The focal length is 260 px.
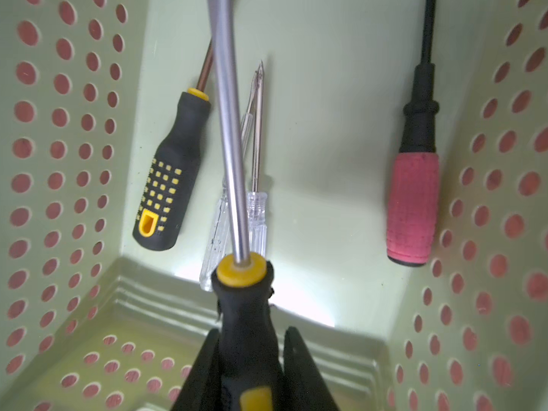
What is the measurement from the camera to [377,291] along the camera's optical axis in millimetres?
163

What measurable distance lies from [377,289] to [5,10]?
0.700ft

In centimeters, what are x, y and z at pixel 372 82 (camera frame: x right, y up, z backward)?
(5.4, 6.4, -14.4)

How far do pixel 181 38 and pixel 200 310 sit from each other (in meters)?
0.167

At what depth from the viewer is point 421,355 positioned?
0.136 metres

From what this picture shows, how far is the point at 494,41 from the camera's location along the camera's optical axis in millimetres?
129

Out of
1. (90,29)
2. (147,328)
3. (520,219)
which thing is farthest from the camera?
(147,328)

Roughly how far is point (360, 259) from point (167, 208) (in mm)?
120

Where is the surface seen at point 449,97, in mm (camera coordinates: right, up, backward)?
(93, 54, -140)

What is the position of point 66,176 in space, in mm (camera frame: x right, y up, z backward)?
(-109, 14, -127)

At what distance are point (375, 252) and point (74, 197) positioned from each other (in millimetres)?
175

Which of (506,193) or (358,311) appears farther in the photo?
(358,311)

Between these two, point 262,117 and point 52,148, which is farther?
point 262,117

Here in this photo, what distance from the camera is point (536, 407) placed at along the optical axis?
0.270 ft

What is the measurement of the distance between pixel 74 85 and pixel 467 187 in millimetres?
196

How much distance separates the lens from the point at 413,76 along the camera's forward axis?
5.54 inches

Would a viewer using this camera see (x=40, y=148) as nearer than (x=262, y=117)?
Yes

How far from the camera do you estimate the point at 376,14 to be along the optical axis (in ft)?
0.453

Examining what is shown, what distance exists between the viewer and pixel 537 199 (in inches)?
3.72

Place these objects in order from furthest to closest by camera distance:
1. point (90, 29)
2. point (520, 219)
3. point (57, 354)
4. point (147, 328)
point (147, 328)
point (57, 354)
point (90, 29)
point (520, 219)

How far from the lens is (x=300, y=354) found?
8.0 centimetres

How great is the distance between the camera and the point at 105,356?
0.160m

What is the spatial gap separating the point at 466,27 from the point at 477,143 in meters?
0.057
